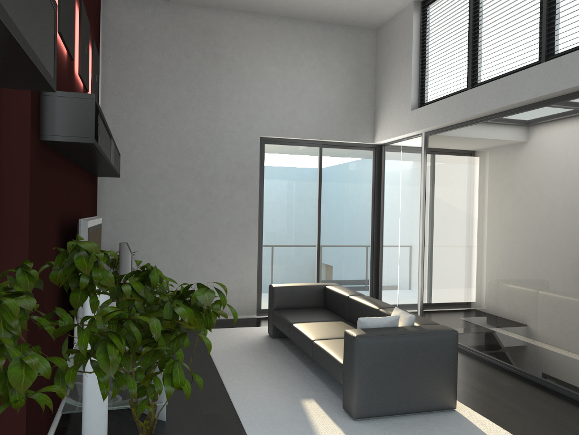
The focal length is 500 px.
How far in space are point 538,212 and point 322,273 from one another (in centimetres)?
372

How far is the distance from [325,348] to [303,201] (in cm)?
361

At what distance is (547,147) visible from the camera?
473 centimetres

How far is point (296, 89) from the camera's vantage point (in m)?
7.60

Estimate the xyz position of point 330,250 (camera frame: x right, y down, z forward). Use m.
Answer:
(0.65, 0.51, 7.93)

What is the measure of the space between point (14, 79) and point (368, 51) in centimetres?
704

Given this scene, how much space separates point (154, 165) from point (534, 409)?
5.39 m

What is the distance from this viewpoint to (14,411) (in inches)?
108

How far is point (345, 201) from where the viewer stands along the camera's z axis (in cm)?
799

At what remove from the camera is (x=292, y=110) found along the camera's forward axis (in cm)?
758

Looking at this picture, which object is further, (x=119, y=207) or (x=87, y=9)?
(x=119, y=207)

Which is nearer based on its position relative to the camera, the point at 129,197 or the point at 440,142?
the point at 440,142

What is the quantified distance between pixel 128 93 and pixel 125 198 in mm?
1444

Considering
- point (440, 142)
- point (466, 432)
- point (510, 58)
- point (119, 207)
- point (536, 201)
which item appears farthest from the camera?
point (119, 207)

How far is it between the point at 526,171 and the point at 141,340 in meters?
4.80

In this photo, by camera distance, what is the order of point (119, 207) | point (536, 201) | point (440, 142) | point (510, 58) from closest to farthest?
point (536, 201), point (510, 58), point (440, 142), point (119, 207)

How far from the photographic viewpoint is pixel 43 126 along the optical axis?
2.99 meters

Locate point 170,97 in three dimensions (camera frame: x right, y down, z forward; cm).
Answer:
(-168, -170, 708)

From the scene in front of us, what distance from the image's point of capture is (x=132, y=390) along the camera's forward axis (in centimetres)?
118

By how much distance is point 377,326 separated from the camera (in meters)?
4.09

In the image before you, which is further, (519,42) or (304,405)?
(519,42)

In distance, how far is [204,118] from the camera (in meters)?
7.22

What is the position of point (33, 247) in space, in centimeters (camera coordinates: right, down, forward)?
(-147, 17, 288)
